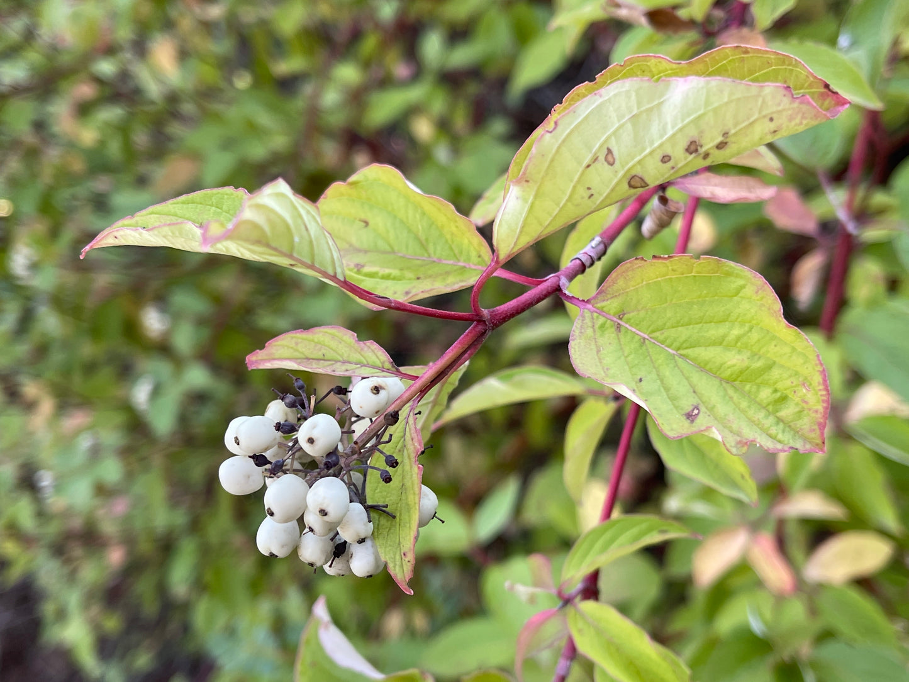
Could you check if the berry cluster near (318, 475) is closer to the camera than 0.07 meters? (yes/no)
Answer:
no
is the camera less than 0.22 meters away from the small branch fork near (500, 312)
(yes/no)
Answer:
yes
Find the real distance, not the image one, between the green leaf near (657, 141) and the small branch fork near (500, 312). Answer in metres. No need to be exact.
Answer:
It comes to 0.04 meters.
In the actual world, the spot at (521, 389) is how far from the berry cluster near (318, 475) in metres? No need to be exact.
Answer:
Somewhere around 0.08 meters.
is the green leaf near (657, 141) closer than 0.099 meters to the camera
(yes/no)
Answer:
no
